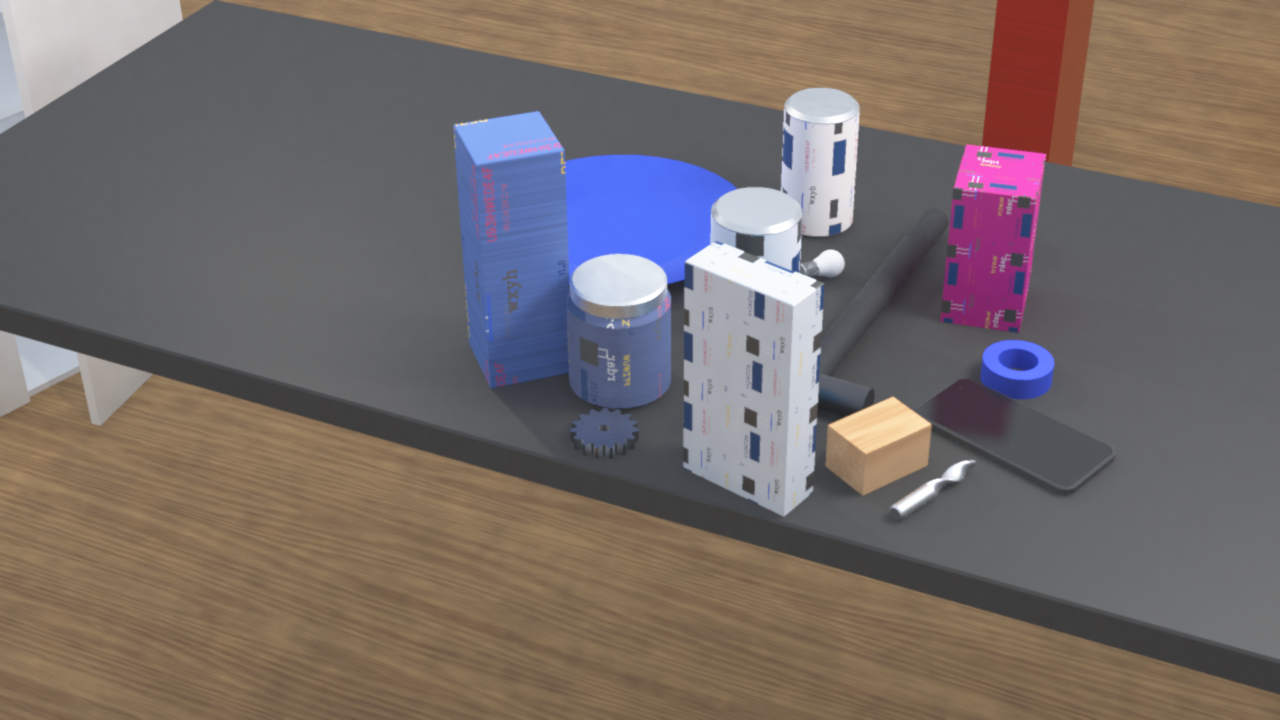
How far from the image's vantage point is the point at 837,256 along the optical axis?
1.61 metres

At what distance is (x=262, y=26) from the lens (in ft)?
6.80

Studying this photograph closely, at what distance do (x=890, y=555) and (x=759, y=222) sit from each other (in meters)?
0.31

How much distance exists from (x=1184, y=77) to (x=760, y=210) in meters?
2.24

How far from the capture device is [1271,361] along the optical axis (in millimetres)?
1508

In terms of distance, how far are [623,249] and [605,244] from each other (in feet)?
0.06

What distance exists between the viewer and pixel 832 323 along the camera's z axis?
1.56 meters

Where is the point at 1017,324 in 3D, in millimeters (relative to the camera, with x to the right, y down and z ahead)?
(314, -30, 1541)

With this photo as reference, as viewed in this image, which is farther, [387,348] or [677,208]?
[677,208]

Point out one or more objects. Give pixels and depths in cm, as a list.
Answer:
- gear (604,433): 141.8 cm

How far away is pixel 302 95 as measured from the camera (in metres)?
1.93

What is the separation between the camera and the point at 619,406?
4.763ft

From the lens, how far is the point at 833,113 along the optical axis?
161.4 cm

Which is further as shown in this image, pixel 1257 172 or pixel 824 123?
pixel 1257 172

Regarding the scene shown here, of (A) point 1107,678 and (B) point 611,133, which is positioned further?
(A) point 1107,678

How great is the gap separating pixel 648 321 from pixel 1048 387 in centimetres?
32.8

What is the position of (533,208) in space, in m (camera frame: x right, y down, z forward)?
(-0.081, -0.115, 1.408)

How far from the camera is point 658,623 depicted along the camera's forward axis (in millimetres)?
2255
